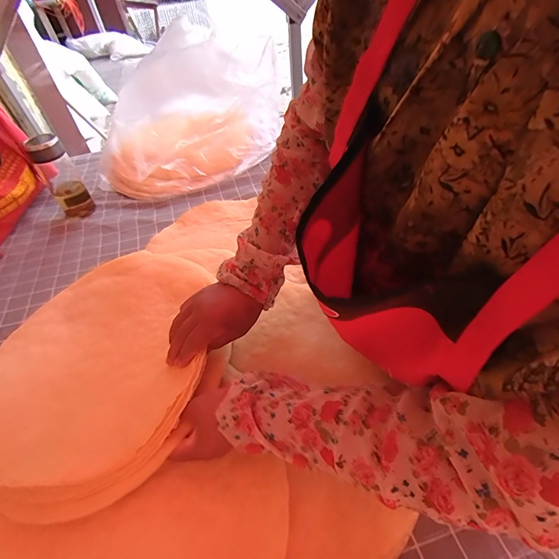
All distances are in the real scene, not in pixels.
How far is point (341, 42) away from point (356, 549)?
1.442 feet

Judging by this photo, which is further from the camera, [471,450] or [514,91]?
[471,450]

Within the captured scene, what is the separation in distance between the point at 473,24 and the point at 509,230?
92 millimetres

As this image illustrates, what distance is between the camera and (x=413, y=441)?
252mm

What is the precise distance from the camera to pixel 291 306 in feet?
1.722

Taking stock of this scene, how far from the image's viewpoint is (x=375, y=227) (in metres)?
0.266

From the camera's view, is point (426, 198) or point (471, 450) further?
point (471, 450)

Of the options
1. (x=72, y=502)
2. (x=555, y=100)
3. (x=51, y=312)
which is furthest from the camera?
(x=51, y=312)

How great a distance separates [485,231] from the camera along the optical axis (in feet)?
0.535

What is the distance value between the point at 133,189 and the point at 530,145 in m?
0.854

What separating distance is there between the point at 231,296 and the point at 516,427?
306mm

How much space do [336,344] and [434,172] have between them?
353mm

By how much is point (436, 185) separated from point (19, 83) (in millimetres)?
1549

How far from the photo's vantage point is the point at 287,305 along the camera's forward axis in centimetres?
52.9

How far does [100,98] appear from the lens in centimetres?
222.9

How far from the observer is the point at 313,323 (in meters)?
0.519

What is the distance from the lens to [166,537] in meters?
0.361

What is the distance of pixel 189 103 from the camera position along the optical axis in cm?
96.3

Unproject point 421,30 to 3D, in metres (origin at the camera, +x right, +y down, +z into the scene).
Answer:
(0.077, -0.135, 0.188)

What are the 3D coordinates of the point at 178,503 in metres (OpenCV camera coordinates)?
(-0.110, 0.245, 0.379)

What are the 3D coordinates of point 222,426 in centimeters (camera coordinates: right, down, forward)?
(-5.7, 14.7, 34.7)

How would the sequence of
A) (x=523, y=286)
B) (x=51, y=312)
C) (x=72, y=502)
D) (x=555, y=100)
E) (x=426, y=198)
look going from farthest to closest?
(x=51, y=312) > (x=72, y=502) > (x=426, y=198) > (x=523, y=286) > (x=555, y=100)

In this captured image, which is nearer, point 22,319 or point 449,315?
point 449,315
